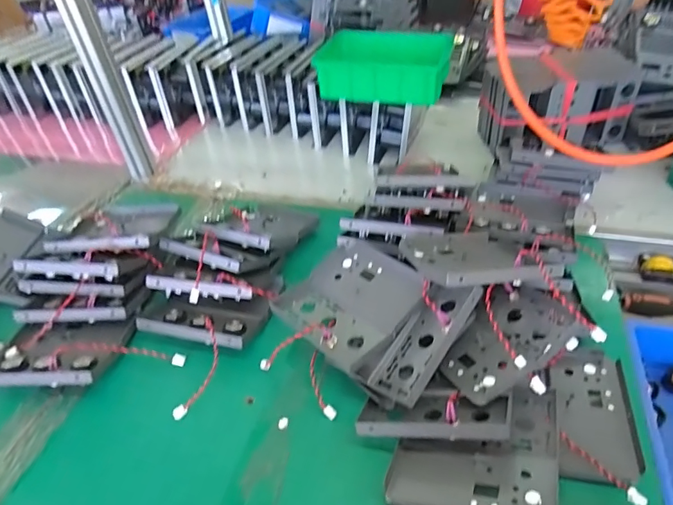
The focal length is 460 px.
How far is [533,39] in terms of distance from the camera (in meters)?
1.40

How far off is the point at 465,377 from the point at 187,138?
975 millimetres

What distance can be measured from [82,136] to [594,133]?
127.2cm

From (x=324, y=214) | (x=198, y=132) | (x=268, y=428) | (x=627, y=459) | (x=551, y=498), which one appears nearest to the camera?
(x=551, y=498)

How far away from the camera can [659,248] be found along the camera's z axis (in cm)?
73.3

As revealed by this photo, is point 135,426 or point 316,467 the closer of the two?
point 316,467

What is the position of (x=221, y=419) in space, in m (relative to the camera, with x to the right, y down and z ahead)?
(-0.134, 0.196, 0.555)

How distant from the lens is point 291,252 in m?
0.75

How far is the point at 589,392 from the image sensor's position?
0.52m

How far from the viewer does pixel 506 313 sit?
551 millimetres

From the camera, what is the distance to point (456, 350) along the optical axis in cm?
53.6

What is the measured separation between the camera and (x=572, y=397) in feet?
1.70

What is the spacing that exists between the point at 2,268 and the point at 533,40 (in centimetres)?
146.1

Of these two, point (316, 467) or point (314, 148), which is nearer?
point (316, 467)

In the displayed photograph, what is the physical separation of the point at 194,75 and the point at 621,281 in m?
0.99

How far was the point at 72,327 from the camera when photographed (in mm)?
679

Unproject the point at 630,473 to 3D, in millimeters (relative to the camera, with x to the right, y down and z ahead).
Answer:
(289, 217, 438)

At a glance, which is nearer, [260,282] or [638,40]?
[260,282]

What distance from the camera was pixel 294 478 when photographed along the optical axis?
492 millimetres

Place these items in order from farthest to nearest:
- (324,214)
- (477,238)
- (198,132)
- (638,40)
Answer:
1. (198,132)
2. (638,40)
3. (324,214)
4. (477,238)

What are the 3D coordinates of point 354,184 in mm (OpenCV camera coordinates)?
(41, -151, 1031)

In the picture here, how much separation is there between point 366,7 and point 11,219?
92.5cm

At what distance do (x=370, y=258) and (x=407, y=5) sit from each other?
0.85 m
